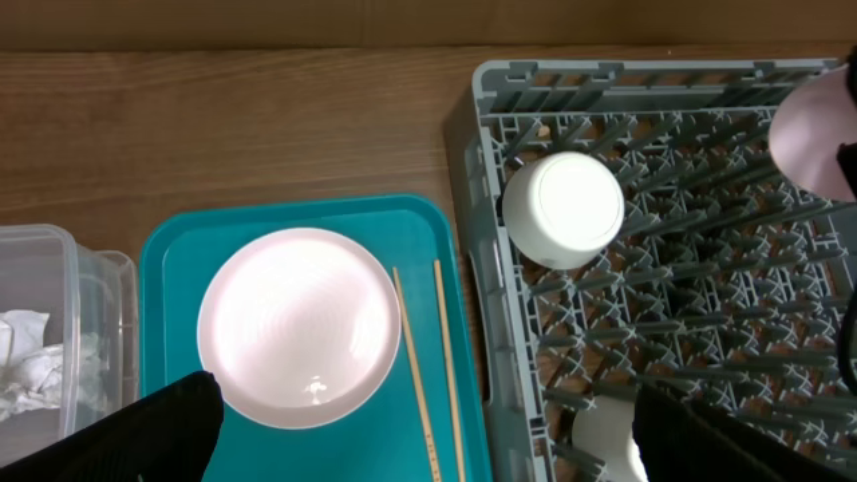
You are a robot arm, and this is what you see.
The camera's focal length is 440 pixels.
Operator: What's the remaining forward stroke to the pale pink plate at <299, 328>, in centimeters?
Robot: 27.4 cm
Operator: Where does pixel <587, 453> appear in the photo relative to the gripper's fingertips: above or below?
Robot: below
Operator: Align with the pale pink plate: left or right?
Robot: left
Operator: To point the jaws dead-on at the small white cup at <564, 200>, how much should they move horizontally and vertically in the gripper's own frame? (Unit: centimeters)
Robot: 12.4 cm to the right, 6.9 cm down
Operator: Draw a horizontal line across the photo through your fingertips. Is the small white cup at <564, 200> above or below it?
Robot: above
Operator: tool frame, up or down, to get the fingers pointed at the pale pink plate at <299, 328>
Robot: down
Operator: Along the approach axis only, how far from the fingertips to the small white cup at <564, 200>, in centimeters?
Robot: 30.6 cm
